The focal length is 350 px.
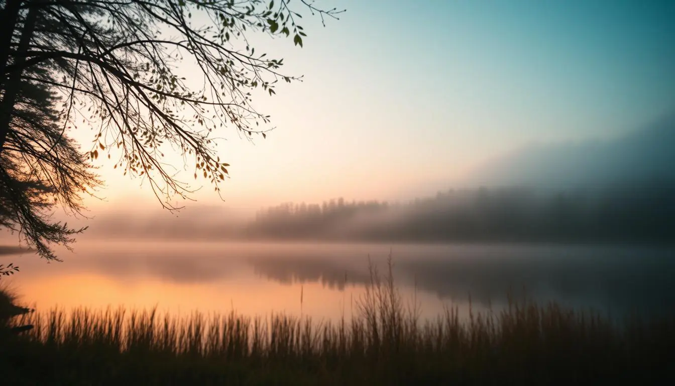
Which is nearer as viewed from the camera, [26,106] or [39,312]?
[39,312]

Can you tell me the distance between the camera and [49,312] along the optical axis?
390 inches

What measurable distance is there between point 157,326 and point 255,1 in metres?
6.87

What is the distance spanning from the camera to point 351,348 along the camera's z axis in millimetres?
7539

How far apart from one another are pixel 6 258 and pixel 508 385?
8917 centimetres

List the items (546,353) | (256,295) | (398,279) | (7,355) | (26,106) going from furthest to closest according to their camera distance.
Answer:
(398,279), (256,295), (26,106), (546,353), (7,355)

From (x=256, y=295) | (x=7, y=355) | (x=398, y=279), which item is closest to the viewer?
(x=7, y=355)

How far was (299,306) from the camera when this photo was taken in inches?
841

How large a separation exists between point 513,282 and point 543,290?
6840mm

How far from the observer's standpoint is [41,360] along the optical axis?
540 centimetres

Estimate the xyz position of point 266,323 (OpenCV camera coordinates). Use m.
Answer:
(-1.60, 2.95, 7.94)

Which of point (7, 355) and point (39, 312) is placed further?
point (39, 312)

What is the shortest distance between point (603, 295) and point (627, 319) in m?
24.0

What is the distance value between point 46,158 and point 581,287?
41400 millimetres

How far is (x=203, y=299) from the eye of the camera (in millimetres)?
23219

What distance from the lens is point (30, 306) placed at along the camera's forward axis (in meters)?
15.7

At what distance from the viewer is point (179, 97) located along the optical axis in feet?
18.4

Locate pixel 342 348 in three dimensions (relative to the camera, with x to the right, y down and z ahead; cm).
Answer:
(12, 353, 797)

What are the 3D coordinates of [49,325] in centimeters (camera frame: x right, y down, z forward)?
(-606, 279, 738)

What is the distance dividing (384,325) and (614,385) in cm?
413

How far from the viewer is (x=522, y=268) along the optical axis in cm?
5816

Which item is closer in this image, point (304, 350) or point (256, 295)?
point (304, 350)

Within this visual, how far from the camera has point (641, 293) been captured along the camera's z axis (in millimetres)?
28641
